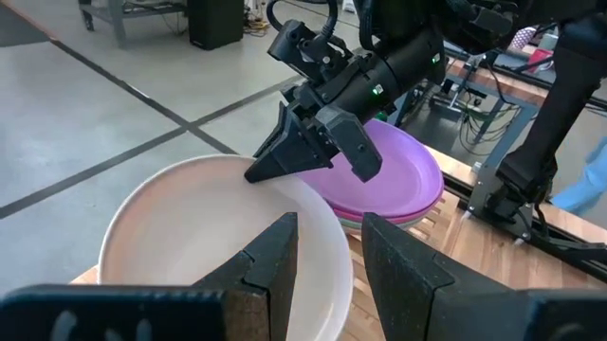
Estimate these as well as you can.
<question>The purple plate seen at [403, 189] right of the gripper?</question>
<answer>Yes.</answer>
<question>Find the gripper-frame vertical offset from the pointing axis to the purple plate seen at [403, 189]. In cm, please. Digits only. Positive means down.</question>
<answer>8.8</answer>
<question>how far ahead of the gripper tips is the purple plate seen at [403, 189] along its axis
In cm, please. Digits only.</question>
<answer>24.0</answer>
